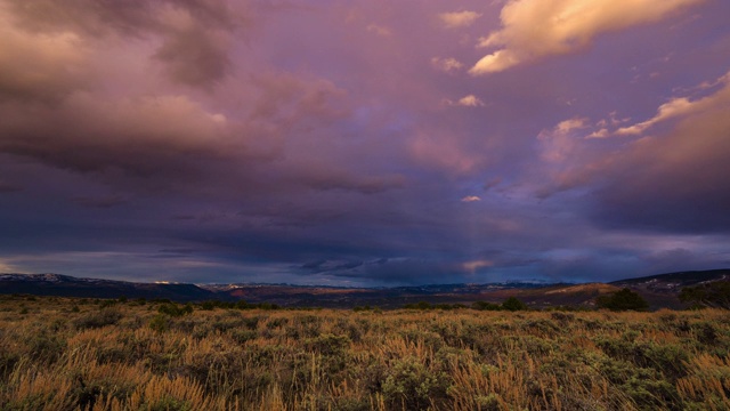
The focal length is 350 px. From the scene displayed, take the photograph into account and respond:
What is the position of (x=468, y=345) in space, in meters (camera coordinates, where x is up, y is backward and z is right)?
(-4.02, -10.09, 2.97)

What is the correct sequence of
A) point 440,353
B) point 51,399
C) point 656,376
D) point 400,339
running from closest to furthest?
1. point 51,399
2. point 656,376
3. point 440,353
4. point 400,339

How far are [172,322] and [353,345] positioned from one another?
10689mm

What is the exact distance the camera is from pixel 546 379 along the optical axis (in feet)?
19.6

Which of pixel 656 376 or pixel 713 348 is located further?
pixel 713 348

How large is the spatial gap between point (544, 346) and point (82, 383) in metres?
9.77

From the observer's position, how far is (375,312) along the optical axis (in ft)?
101

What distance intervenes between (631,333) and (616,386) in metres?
5.62

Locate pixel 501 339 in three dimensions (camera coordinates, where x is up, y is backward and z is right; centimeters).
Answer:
(-404, -1055, 410)

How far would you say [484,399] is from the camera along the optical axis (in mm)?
4535

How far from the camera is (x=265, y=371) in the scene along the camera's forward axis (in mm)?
7180

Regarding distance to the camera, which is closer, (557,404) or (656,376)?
(557,404)

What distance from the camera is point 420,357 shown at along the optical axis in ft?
23.9

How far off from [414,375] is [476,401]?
1174 millimetres

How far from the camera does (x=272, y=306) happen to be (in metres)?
44.0

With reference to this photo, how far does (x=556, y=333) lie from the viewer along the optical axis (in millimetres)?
12633

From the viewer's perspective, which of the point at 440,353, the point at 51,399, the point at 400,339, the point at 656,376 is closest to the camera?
the point at 51,399

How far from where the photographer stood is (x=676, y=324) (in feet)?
42.6

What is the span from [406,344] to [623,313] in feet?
77.3

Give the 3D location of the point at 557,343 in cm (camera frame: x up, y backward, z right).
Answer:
(-374, -953, 523)

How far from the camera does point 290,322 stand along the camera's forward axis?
17031 mm

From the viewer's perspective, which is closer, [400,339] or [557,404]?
[557,404]

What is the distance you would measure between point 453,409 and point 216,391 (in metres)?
4.37
